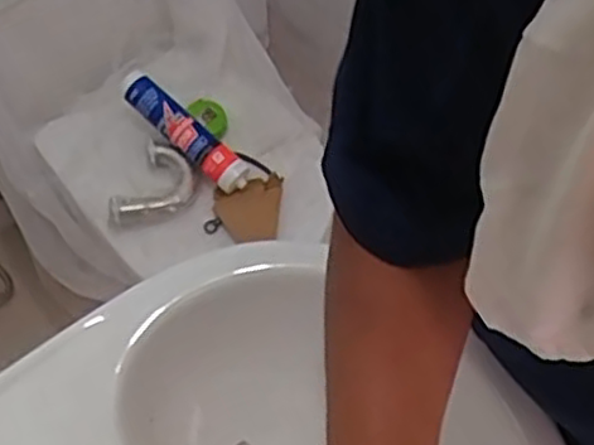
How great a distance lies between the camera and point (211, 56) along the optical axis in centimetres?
122.0

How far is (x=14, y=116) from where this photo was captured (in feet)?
3.696

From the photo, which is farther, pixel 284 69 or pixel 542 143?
pixel 284 69

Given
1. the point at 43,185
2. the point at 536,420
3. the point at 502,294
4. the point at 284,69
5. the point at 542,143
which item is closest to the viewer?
the point at 542,143

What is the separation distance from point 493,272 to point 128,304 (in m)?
0.343

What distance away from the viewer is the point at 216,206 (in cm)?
111.0

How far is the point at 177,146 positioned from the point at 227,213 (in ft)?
0.383

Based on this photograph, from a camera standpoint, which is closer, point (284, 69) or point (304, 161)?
point (304, 161)

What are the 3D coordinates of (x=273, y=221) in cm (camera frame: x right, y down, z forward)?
(-3.4, -0.2, 112.8)

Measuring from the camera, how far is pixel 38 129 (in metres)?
1.157

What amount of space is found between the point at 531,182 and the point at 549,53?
56mm

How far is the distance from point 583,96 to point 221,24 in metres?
1.003

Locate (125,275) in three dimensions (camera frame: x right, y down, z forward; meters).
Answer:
(-0.240, 0.074, 1.122)

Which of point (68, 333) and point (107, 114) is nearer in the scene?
point (68, 333)

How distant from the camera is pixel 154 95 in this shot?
1.111 metres

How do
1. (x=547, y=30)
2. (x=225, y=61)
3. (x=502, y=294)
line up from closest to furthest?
(x=547, y=30)
(x=502, y=294)
(x=225, y=61)

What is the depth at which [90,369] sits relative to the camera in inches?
23.87

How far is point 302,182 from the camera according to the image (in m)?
1.139

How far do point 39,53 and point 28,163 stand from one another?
0.550 ft

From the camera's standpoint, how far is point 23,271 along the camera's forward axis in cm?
152.3

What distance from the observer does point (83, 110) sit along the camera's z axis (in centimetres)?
119.1

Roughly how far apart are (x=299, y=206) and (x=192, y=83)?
0.862ft

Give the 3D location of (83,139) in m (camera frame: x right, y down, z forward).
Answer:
(-0.312, -0.122, 1.171)
